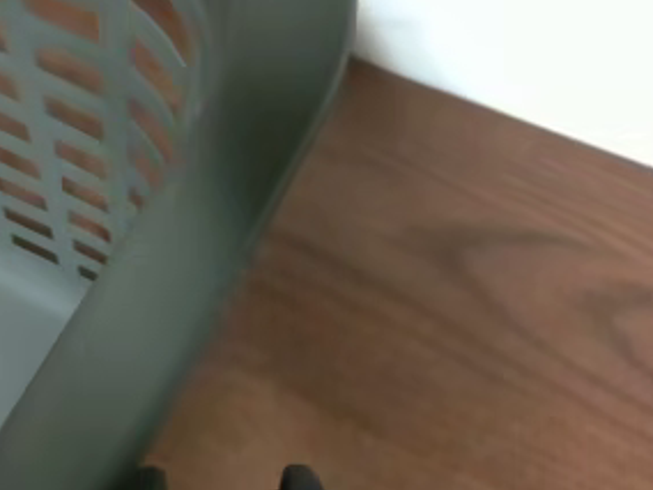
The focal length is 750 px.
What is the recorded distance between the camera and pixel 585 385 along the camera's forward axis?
40.5 cm

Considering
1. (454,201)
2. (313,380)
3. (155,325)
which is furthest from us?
(454,201)

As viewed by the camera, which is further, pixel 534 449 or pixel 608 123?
pixel 608 123

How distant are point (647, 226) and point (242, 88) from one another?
15.41 inches

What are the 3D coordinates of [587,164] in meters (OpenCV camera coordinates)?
(0.150, -0.047, 0.465)

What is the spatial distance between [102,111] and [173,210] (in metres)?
0.127

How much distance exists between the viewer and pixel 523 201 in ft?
1.469

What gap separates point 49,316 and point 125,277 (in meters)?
0.256

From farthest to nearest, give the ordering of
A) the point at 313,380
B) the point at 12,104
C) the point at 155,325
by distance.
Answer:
the point at 313,380
the point at 12,104
the point at 155,325

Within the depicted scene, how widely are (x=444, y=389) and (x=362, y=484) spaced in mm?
65

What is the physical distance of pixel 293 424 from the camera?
14.58 inches

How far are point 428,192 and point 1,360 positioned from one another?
25.0 centimetres

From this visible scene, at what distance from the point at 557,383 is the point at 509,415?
0.106 feet

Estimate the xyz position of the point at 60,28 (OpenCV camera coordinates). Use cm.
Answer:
(-7.2, -5.9, 19.4)

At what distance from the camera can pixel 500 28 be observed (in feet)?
1.342

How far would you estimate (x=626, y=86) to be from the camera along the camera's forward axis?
1.367 ft

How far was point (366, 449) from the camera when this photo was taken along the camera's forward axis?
0.372 meters

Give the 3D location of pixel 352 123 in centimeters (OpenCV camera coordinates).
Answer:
(1.4, -7.3, 45.3)

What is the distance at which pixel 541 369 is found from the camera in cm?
40.5

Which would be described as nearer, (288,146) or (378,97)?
(288,146)

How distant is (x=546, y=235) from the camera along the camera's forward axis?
440 mm

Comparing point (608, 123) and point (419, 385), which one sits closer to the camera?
point (419, 385)

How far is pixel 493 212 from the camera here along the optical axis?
17.35 inches
